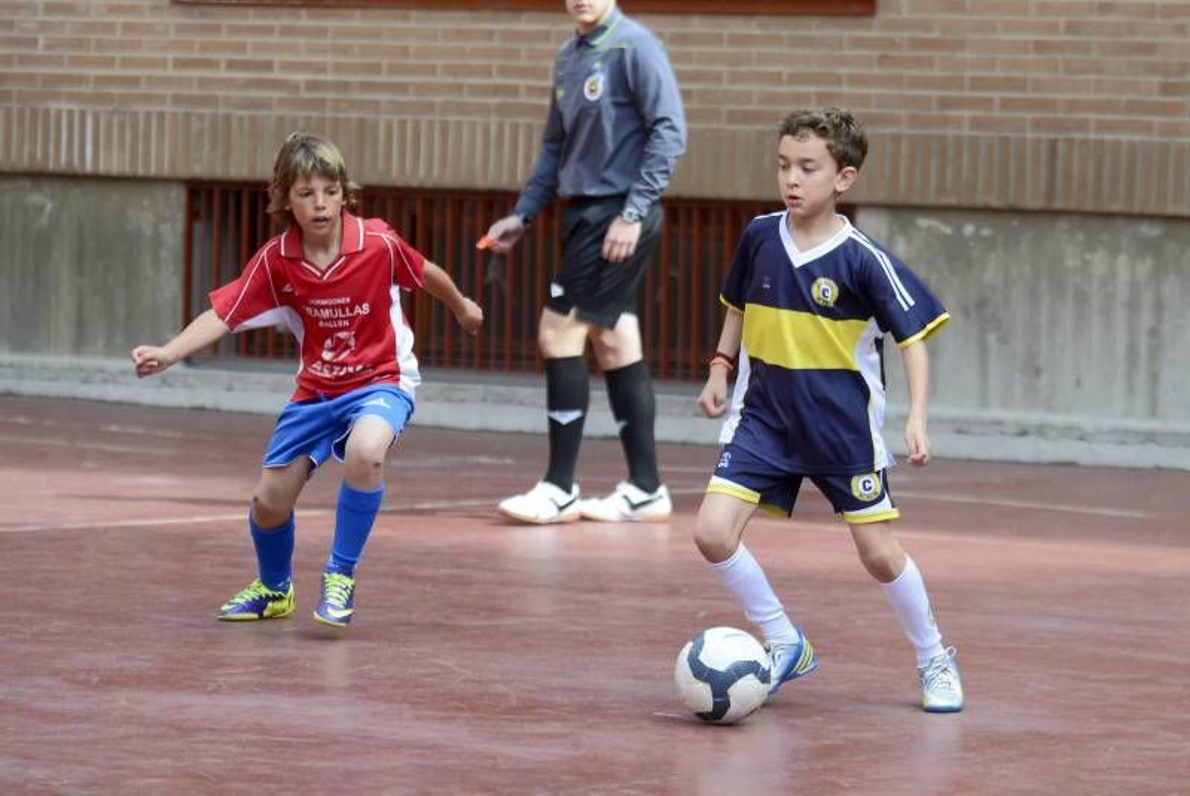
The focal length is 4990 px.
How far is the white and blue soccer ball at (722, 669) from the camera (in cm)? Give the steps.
Edges: (673, 675), (771, 675)
Real size ≈ 24.2 cm
Size in pixels = 771 - 673 = 98 px
Depth = focal length * real size / size in pixels = 4990 * 24.2 / 98 = 1232.2 cm
